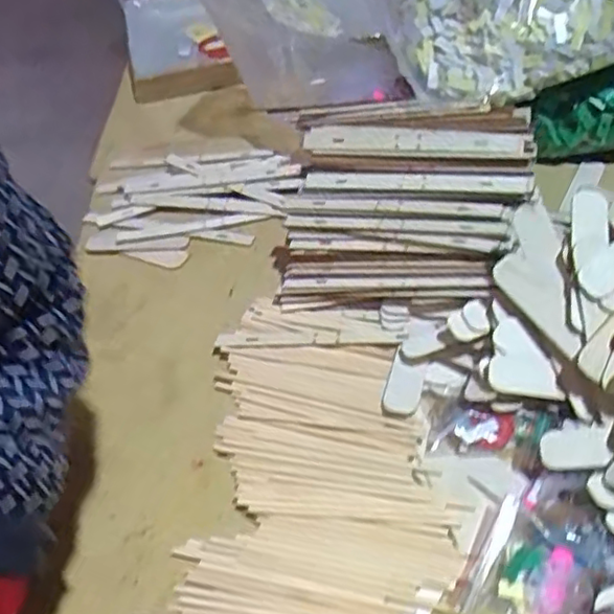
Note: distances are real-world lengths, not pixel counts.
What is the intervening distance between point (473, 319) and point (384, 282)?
102 millimetres

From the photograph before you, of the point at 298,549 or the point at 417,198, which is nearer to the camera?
the point at 298,549

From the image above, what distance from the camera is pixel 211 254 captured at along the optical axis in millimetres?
683

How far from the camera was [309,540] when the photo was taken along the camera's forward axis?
442mm

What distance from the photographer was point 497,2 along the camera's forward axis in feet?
2.066

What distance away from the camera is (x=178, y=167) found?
762 millimetres

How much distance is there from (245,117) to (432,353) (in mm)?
468

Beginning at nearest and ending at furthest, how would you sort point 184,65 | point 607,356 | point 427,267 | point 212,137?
point 607,356, point 427,267, point 212,137, point 184,65

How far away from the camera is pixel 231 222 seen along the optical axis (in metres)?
0.705

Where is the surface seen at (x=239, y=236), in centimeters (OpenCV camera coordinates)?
(-6.8, -7.2, 68.9)

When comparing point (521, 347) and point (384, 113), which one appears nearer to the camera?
point (521, 347)

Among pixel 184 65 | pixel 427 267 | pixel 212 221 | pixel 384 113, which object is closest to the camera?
pixel 427 267

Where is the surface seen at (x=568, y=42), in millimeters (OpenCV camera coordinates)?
(248, -250, 595)

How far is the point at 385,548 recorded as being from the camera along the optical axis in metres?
0.428

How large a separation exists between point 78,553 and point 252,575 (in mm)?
129

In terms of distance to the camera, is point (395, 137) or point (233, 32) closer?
point (395, 137)

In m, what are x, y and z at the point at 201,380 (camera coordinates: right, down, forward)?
(-0.088, 0.063, 0.568)

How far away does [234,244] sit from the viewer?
0.685 meters

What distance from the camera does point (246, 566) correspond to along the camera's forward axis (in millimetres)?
439

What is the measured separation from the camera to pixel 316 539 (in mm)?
441

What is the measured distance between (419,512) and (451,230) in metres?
0.235

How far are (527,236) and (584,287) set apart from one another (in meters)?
0.063

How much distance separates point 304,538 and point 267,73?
0.518 meters
